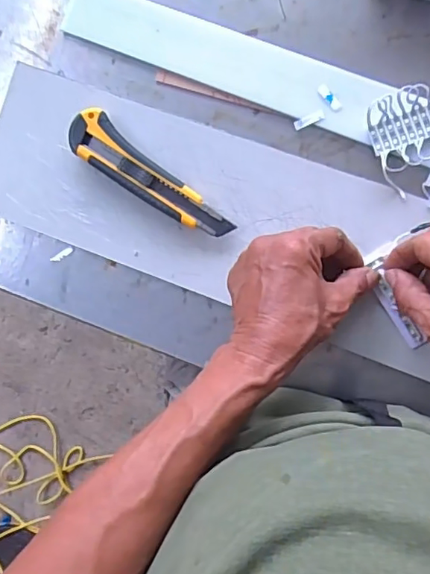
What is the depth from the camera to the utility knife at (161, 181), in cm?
45.6
